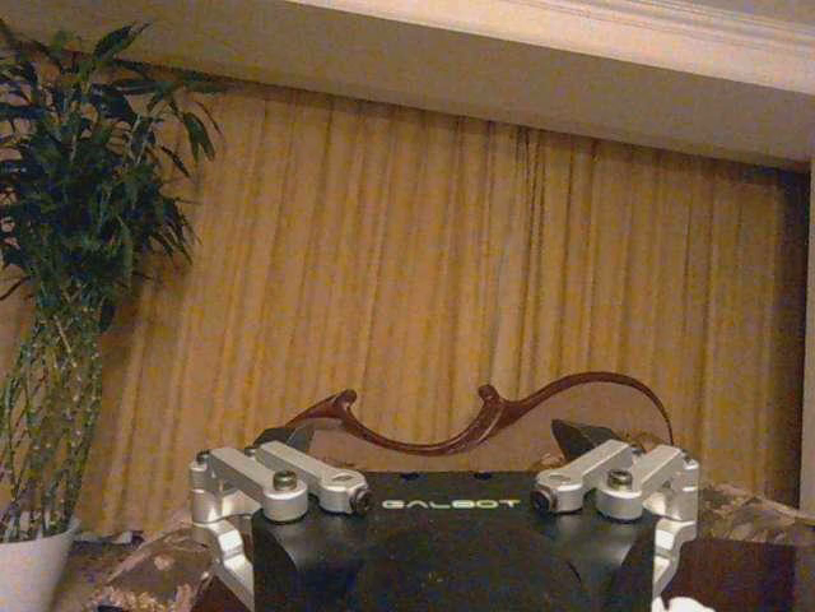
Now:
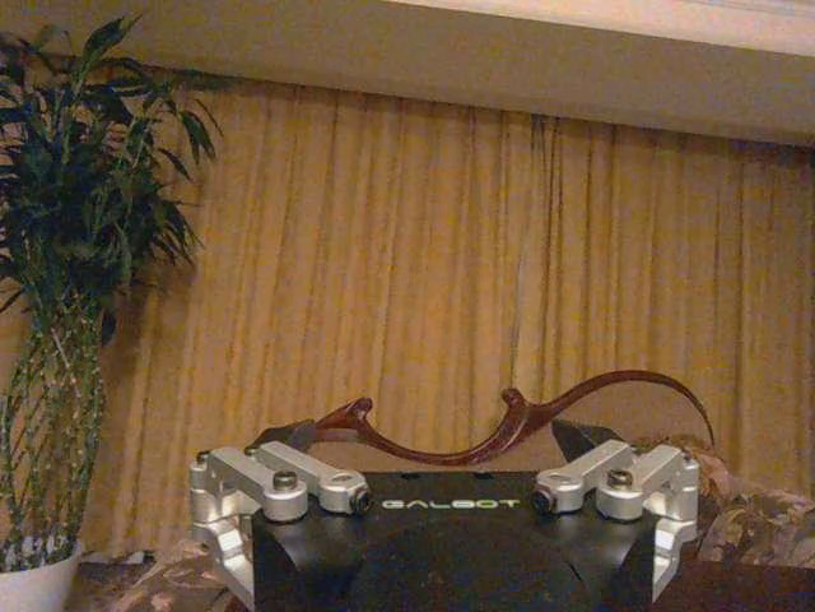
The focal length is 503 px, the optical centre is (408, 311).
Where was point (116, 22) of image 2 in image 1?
[126, 28]
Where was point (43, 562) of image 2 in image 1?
[40, 535]
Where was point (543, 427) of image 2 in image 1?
[516, 422]
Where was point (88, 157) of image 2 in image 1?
[94, 154]
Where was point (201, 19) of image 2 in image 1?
[205, 25]
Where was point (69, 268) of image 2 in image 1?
[73, 259]
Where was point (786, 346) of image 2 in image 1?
[747, 353]
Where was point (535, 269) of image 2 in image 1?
[515, 273]
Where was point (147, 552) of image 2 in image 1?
[134, 533]
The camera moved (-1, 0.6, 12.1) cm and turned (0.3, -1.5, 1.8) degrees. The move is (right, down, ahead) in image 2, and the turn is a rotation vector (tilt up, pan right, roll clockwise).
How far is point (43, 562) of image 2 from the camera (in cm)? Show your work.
In image 1: (40, 535)
Lens distortion: small
Without the rotation = (40, 535) rotated by (-0.3, 1.5, -1.8) degrees = (66, 545)
Shift in x = 66 - 43 = 23 px
Pixels from centre = 66 - 408 = -342 px
Depth = (focal length * move right - pixels from centre * move ahead) / shift = (503 * (-1) - (-342) * 12.1) / 23 = (-503 - (-4138.2)) / 23 = 3635.2 / 23 = 158.1 cm
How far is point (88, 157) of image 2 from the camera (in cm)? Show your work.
In image 1: (94, 154)
Lens distortion: small
Without the rotation = (94, 154) rotated by (-0.3, 1.5, -1.8) degrees = (108, 169)
Shift in x = 108 - 88 = 20 px
Pixels from centre = 108 - 408 = -300 px
Depth = (focal length * move right - pixels from centre * move ahead) / shift = (503 * (-1) - (-300) * 12.1) / 20 = (-503 - (-3630)) / 20 = 3127 / 20 = 156.3 cm
